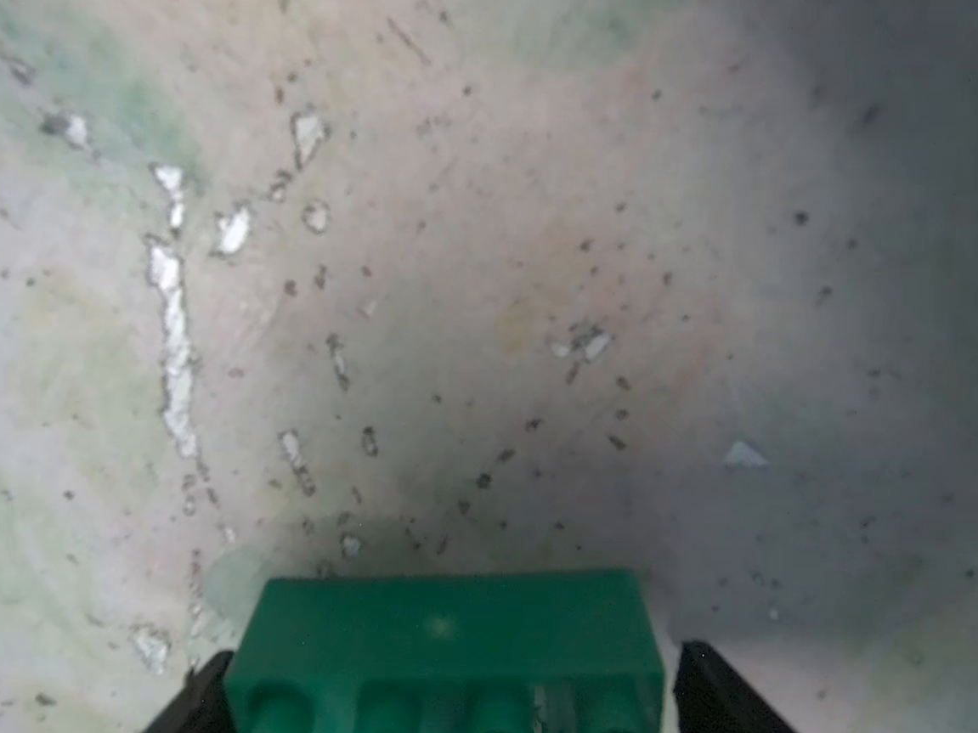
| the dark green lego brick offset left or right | 0.3 cm left |
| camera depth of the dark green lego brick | 8.0 cm |
